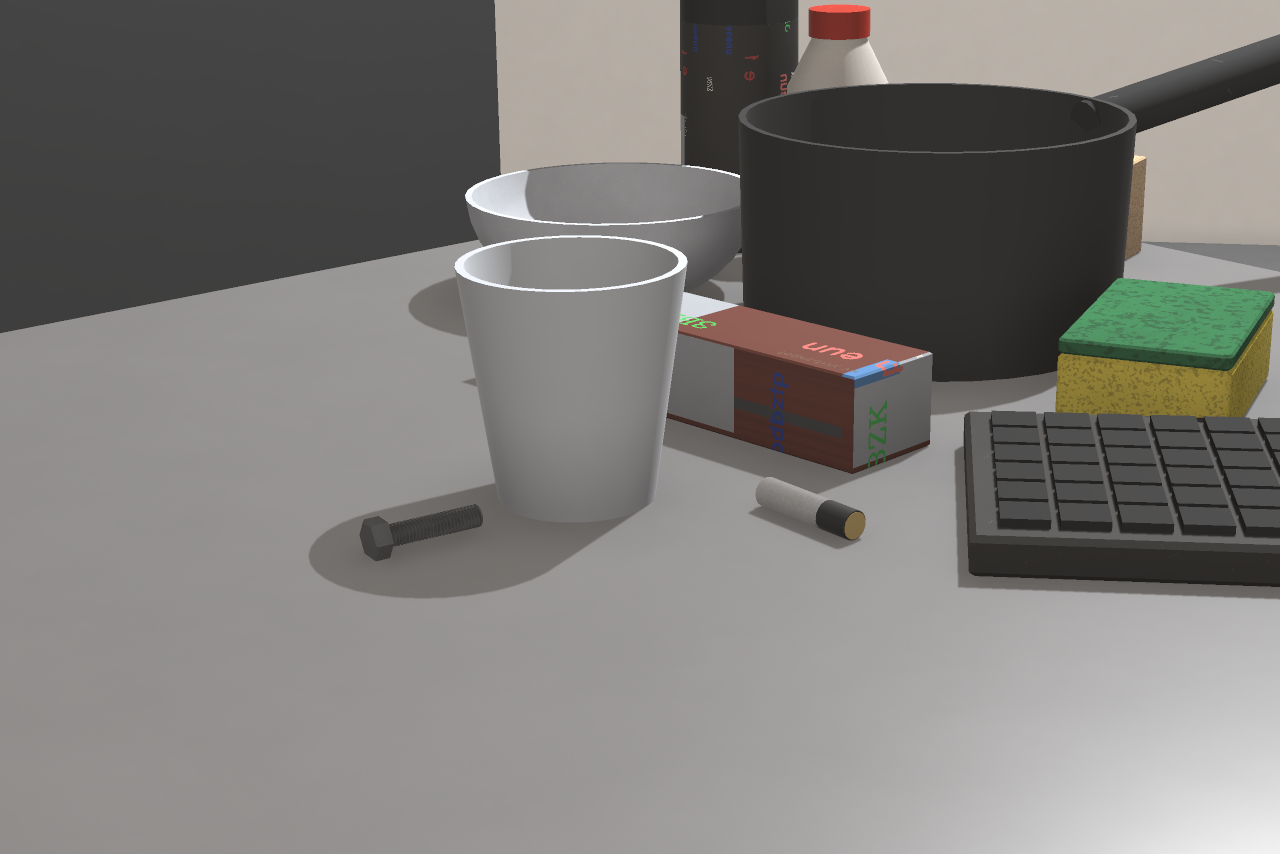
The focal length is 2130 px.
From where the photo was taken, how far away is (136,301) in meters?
1.379

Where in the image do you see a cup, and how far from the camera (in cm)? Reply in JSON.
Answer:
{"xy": [573, 368], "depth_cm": 70.0}

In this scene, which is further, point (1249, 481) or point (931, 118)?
point (931, 118)

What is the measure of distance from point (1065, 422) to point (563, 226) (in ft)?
0.878

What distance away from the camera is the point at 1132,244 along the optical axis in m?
1.063

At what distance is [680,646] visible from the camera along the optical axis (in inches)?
24.72

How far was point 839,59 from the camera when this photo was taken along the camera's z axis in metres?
1.025

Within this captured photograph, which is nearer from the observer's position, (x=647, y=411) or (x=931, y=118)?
(x=647, y=411)

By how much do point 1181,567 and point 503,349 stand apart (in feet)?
0.750

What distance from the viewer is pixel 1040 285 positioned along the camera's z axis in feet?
2.840

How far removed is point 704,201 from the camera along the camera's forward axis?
1.047 meters

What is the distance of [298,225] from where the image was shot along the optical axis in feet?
4.736

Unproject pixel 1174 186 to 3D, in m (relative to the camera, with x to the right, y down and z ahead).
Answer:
(1.121, -0.505, 4.470)

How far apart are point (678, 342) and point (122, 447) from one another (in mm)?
215

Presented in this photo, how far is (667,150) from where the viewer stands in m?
4.642

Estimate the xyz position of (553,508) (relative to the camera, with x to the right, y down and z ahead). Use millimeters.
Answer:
(-29, 28, 724)

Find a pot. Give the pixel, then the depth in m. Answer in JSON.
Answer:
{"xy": [956, 219], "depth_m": 0.849}

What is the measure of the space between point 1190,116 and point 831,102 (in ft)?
11.877

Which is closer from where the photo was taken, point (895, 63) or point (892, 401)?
point (892, 401)
